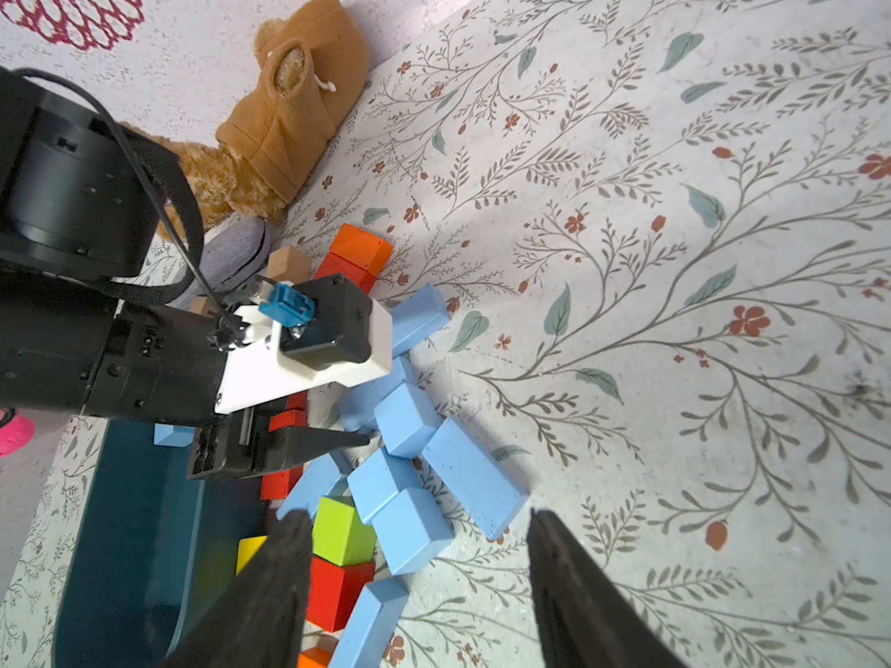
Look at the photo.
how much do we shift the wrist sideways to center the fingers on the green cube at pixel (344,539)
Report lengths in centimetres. Probably 5 cm left.
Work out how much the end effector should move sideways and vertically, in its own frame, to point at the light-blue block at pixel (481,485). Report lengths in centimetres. Move 3 cm right and 9 cm down.
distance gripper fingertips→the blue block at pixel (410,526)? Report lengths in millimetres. approx 136 mm
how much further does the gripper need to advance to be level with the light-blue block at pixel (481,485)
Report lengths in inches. Estimated 4 in.
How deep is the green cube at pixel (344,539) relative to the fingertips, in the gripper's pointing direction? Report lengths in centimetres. Still 9 cm.
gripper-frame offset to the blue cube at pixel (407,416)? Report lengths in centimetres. Shift 1 cm left, 8 cm down and 13 cm forward.
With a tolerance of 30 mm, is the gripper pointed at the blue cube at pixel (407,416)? No.
